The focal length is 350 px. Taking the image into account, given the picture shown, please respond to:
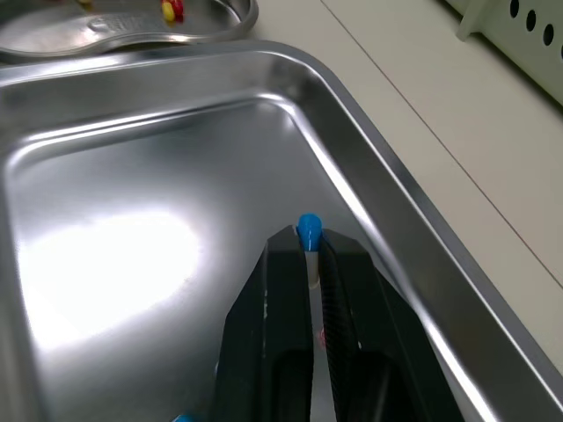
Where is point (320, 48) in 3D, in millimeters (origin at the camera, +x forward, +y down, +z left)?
(255, -123, -30)

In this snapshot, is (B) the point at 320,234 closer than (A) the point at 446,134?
Yes

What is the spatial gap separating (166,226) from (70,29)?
0.145 m

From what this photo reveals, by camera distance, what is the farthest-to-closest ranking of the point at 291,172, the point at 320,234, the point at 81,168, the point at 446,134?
the point at 446,134
the point at 291,172
the point at 81,168
the point at 320,234

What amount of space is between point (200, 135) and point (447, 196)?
150mm

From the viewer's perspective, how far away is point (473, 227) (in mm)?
199

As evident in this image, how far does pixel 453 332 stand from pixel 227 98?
0.561 ft

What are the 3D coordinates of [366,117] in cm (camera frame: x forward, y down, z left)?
(19.0, -5.3, -4.7)

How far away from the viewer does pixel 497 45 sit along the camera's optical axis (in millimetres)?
292

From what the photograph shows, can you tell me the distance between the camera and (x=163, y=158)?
0.175 m

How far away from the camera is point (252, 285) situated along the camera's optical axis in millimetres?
73

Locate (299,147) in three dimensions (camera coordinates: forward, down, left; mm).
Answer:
(200, -38, -11)

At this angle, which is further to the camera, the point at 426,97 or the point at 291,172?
the point at 426,97

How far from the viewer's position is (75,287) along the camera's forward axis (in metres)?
0.135

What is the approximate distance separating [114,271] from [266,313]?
0.342 ft

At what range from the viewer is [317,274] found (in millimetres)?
98

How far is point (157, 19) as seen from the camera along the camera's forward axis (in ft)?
0.730

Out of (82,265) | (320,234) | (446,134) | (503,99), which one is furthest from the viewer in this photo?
(503,99)

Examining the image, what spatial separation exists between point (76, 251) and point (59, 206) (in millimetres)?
24

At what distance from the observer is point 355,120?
0.186 m

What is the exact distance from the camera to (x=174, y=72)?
18.7cm

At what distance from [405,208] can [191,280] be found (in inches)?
4.17

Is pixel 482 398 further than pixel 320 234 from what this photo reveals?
Yes
